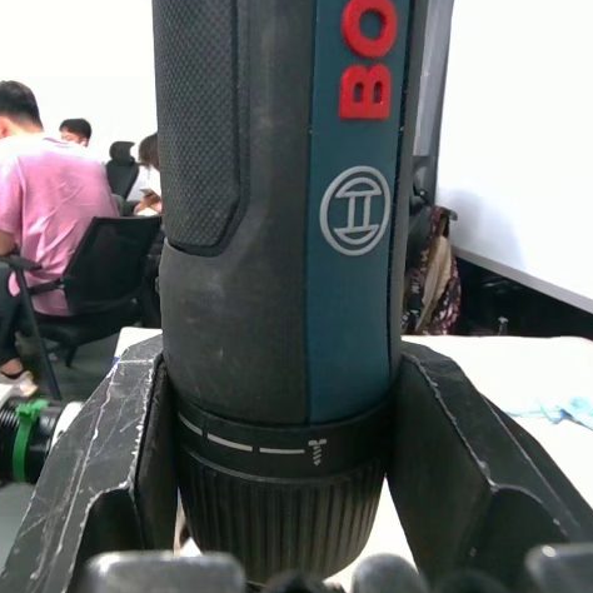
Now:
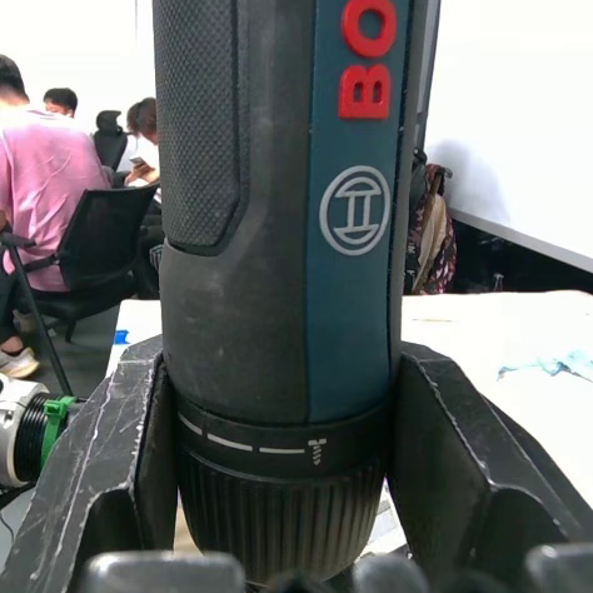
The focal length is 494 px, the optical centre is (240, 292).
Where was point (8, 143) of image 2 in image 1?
[21, 168]
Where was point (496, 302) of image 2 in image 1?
[500, 345]
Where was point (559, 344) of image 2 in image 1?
[562, 391]
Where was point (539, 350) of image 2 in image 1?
[542, 396]
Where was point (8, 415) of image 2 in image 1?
moved
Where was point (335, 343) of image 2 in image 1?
on the gripper
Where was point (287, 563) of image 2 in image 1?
on the gripper
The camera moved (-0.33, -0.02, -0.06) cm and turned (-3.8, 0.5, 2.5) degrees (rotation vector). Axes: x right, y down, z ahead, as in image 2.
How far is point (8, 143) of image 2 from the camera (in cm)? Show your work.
Same point in image 1: (21, 168)
Lens distortion: small
Without the rotation = (21, 168) rotated by (3.8, -0.5, -2.5) degrees = (6, 142)
Shift in x = 6 - 8 = -2 px, too small to triangulate
Depth ~ 140.7 cm
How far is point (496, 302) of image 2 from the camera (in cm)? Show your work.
Same point in image 1: (500, 345)
Lens distortion: small
Without the rotation = (500, 345) rotated by (3.8, -0.5, -2.5) degrees = (495, 301)
Shift in x = 495 - 496 = -1 px, too small to triangulate
Depth ~ 79.1 cm
